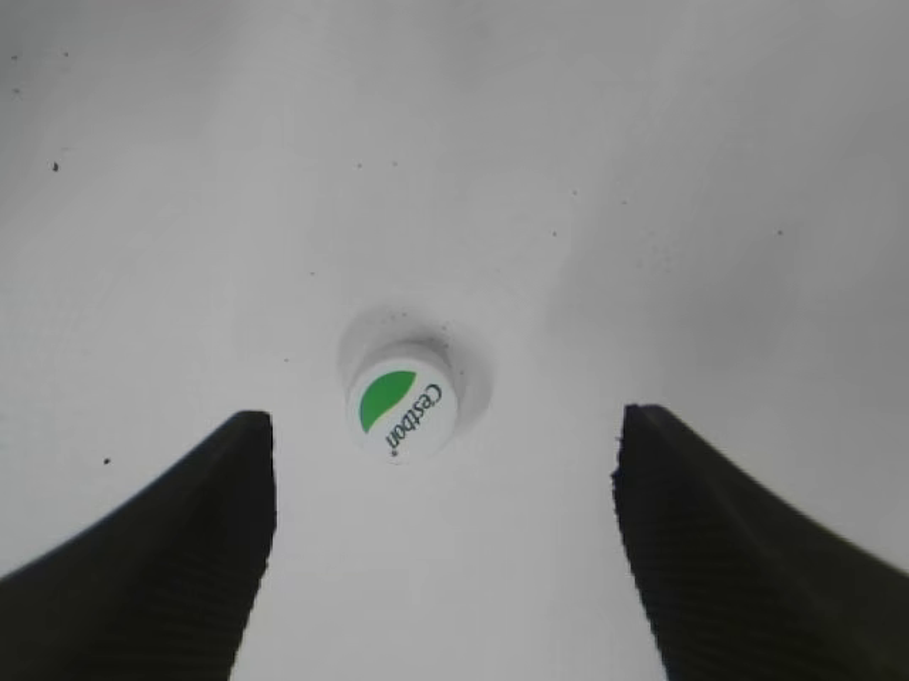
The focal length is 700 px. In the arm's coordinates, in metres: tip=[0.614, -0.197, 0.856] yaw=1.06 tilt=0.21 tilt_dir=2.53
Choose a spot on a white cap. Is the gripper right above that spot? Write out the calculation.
White cap: at (402, 400)
Going straight down, the gripper lands at: (440, 348)
Error right in the image ~ -0.011 m
Error up in the image ~ -0.012 m
Image right, in the arm's axes = (cos(yaw), sin(yaw)) = (cos(1.06), sin(1.06)) = (0.489, 0.872)
Image up, in the arm's axes = (-sin(yaw), cos(yaw)) = (-0.872, 0.489)
Move = error right * image right + error up * image up = -0.011 * (0.489, 0.872) + (-0.012) * (-0.872, 0.489) = (0.005, -0.015) m
New position = tip + move = (0.614, -0.197) + (0.005, -0.015) = (0.619, -0.212) m
Distance to move = sqrt(0.005**2 + (-0.015)**2) = 0.016 m
Lined up (within 0.02 m)? 0.016 < 0.02, so yes
